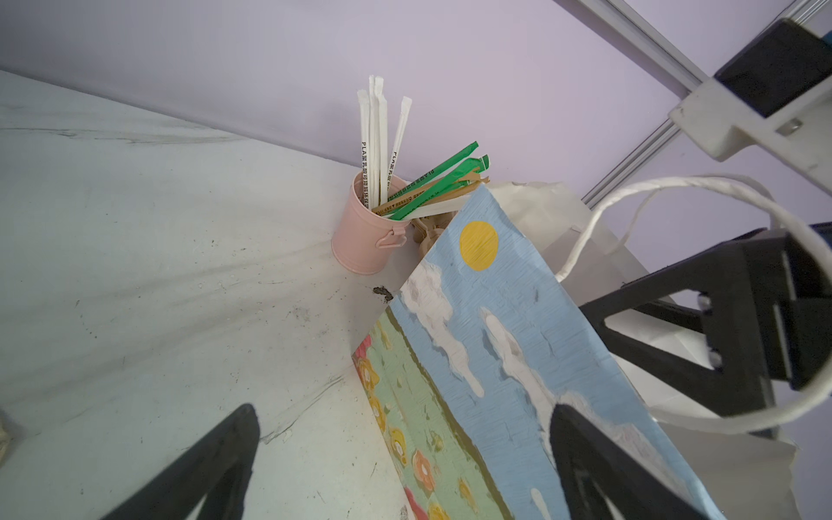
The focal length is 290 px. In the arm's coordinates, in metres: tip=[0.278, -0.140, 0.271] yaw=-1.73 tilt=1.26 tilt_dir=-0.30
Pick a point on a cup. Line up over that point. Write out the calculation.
Cup: pixel (368, 237)
Spot straight below the gripper: (286, 509)
Gap right in the picture ≈ 0.022 m
Gap up in the picture ≈ 0.255 m
Picture right, in the arm's axes = (cos(yaw), sin(yaw)) = (cos(-1.73), sin(-1.73)) = (-0.159, -0.987)
Picture up, in the arm's axes = (-sin(yaw), cos(yaw)) = (0.987, -0.159)
Move = gap right × picture right + gap up × picture up = 0.022 × (-0.159, -0.987) + 0.255 × (0.987, -0.159) = (0.248, -0.062) m
Target = tip + move = (0.278, -0.140) + (0.248, -0.062) = (0.526, -0.202) m
Distance to move = √(0.248² + (-0.062)²) = 0.256 m
Lined up to begin with (within 0.02 m)? 0.256 ≥ 0.02, so no
